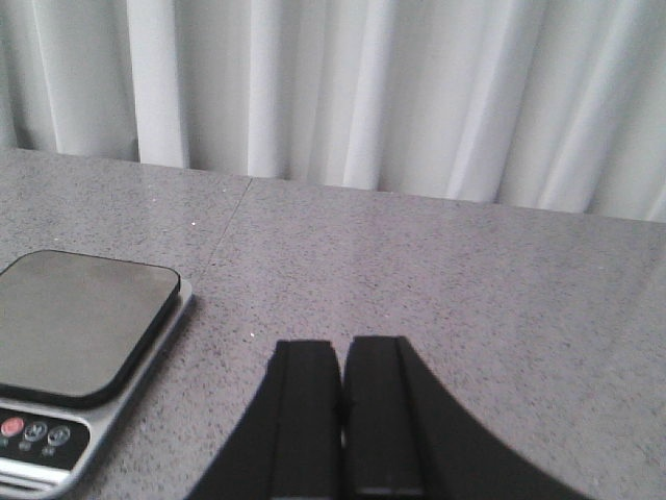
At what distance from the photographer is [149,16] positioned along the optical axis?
59.5 cm

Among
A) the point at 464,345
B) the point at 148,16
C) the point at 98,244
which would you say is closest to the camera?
the point at 464,345

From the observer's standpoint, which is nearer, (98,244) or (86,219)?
(98,244)

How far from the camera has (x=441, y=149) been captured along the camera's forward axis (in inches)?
26.26

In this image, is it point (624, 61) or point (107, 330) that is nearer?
point (107, 330)

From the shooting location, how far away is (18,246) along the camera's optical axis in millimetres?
500

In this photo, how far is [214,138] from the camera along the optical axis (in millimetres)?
695

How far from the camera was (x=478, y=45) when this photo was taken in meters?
0.599

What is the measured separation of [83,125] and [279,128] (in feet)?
0.851

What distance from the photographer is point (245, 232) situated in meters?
0.559

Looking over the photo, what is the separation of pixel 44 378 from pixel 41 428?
30 mm

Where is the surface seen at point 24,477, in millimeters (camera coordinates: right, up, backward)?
(-166, -130, -281)

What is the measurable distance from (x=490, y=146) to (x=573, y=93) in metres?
0.110

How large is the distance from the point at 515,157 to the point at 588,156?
8.5 cm

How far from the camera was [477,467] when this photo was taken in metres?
0.067

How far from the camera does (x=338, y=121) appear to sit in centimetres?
66.1

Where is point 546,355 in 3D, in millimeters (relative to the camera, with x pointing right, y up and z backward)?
(183, -99, -435)

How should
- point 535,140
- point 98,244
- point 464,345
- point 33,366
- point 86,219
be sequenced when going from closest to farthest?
point 33,366
point 464,345
point 98,244
point 86,219
point 535,140

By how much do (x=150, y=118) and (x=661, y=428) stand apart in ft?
2.062

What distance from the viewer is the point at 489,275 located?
53.2 cm

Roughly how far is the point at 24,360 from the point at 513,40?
556mm

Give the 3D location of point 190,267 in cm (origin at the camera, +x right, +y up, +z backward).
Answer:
(-13.4, -2.8, -49.6)

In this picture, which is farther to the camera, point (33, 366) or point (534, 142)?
point (534, 142)
